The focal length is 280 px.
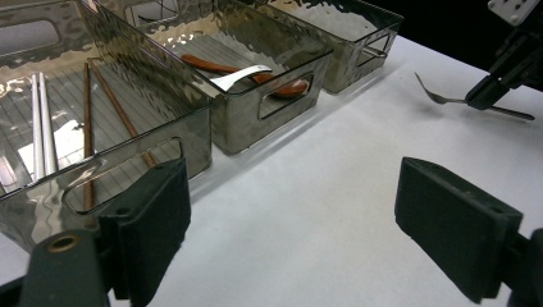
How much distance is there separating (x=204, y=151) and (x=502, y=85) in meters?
0.365

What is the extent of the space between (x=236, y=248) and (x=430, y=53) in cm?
51.7

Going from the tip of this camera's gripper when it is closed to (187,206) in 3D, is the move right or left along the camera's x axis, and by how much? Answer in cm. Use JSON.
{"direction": "left", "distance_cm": 3.8}

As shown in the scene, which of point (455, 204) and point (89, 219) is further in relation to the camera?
point (89, 219)

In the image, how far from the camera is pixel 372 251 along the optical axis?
232 mm

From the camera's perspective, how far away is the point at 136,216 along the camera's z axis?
63 millimetres

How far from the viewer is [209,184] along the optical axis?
0.259 m

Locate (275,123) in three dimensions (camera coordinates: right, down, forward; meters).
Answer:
(0.005, -0.034, 0.307)

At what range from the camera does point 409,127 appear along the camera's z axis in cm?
35.5

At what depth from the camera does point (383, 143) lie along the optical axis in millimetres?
328

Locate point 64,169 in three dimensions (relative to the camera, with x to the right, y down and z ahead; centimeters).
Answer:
(-12.2, 0.9, 16.2)

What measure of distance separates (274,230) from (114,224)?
0.184 metres

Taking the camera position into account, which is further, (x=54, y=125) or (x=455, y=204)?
(x=54, y=125)

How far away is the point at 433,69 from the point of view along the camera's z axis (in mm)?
475

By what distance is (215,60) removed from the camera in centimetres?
41.1

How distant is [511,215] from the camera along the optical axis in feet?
0.198

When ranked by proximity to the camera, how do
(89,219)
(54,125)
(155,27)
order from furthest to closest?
(155,27) → (54,125) → (89,219)

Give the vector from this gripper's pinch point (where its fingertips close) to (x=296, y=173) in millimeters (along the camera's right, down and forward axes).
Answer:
(16, 12, 168)

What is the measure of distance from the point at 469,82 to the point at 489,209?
0.503 metres

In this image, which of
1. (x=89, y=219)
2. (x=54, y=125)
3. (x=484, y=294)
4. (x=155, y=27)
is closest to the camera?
(x=484, y=294)

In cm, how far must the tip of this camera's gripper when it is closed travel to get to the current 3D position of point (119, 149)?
12.6

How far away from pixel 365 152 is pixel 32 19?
0.399 meters

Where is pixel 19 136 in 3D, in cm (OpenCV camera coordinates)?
(-24.6, -1.7, 26.9)

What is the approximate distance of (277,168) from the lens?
0.283m

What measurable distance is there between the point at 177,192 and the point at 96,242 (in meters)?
0.026

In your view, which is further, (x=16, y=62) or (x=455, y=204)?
(x=16, y=62)

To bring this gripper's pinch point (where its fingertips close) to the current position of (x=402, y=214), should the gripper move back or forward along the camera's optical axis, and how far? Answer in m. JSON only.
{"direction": "back", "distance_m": 0.023}
